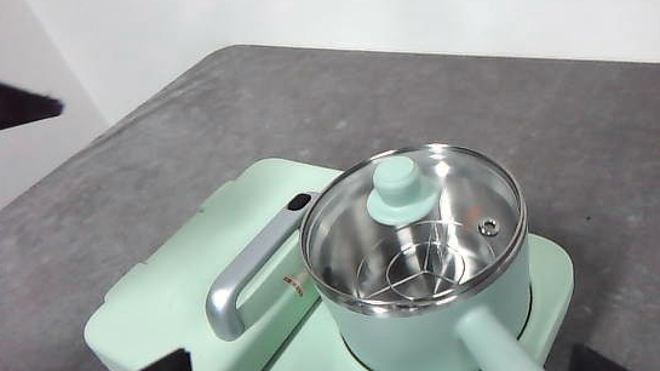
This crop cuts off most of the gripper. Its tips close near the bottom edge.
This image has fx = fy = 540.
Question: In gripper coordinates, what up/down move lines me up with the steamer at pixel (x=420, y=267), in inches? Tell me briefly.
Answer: You'd move 3.6 in down.

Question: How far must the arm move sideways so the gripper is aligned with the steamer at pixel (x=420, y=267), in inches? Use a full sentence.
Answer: I need to move sideways to line up with the steamer at pixel (x=420, y=267), and the move is 1.1 in right.

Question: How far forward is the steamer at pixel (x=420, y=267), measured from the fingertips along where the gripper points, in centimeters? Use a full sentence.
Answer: The fingertips would draw even with the steamer at pixel (x=420, y=267) after a forward move of 24.9 cm.

